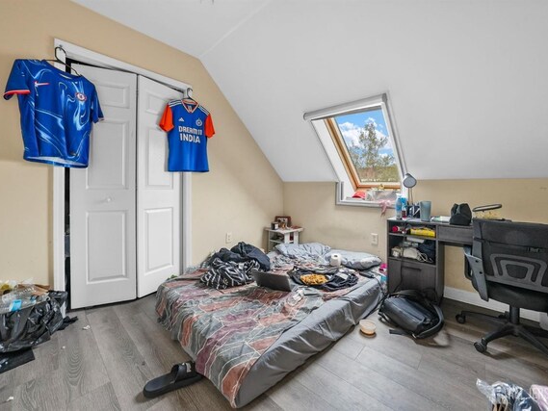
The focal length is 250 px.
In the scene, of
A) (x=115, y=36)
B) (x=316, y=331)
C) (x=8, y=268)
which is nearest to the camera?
(x=316, y=331)

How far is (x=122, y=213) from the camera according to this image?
7.85 ft

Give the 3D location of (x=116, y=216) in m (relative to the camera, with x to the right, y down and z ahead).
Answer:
(-1.46, 0.10, 2.36)

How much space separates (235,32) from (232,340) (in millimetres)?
2665

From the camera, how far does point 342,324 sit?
1.81 m

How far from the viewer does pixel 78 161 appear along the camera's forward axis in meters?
2.08

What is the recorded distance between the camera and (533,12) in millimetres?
1354

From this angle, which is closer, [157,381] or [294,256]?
[157,381]

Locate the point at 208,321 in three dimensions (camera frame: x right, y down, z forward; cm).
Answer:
(-42, 75, 163)

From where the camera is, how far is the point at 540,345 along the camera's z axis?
1.46 metres

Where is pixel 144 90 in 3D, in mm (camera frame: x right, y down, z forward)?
(-1256, -1125, 2479)

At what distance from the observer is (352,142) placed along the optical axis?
123 inches

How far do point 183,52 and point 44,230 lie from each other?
221 centimetres

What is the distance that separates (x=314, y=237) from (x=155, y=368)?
8.25 feet

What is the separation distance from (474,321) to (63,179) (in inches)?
142

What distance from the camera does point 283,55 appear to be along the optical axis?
7.85 ft

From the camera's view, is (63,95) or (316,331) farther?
(63,95)

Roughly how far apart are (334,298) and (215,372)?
1015mm

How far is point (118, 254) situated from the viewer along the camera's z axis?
2.40m

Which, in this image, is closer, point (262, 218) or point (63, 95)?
point (63, 95)

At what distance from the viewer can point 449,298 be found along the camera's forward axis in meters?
2.43

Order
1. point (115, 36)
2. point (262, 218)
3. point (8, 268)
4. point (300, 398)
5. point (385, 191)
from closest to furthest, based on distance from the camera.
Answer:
1. point (300, 398)
2. point (8, 268)
3. point (115, 36)
4. point (385, 191)
5. point (262, 218)

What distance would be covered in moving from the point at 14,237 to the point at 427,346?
10.3 feet
